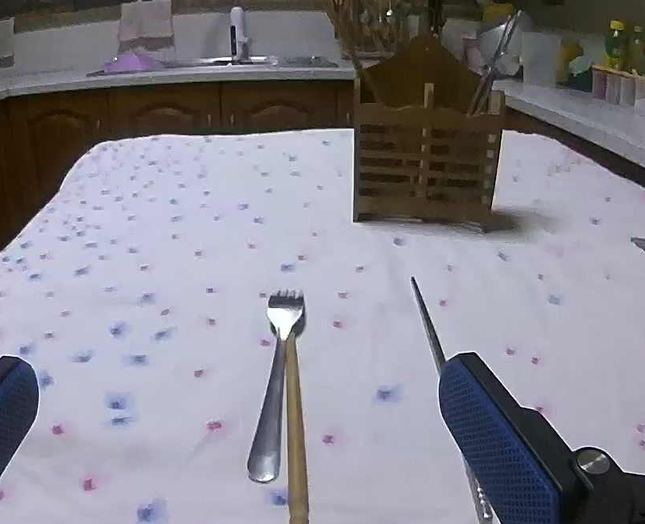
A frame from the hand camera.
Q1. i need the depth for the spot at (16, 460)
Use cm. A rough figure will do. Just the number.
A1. 19

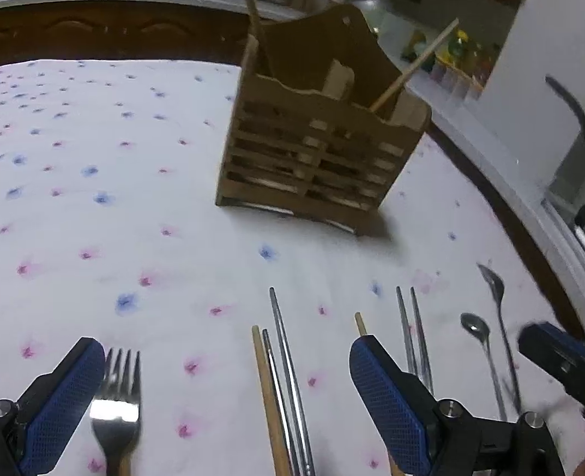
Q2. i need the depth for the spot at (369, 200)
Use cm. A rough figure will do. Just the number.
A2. 29

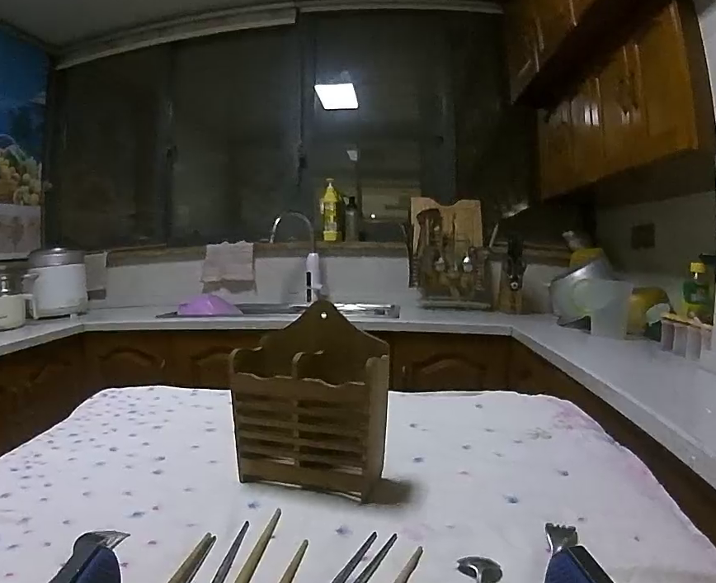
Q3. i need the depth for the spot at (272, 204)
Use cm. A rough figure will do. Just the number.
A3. 224

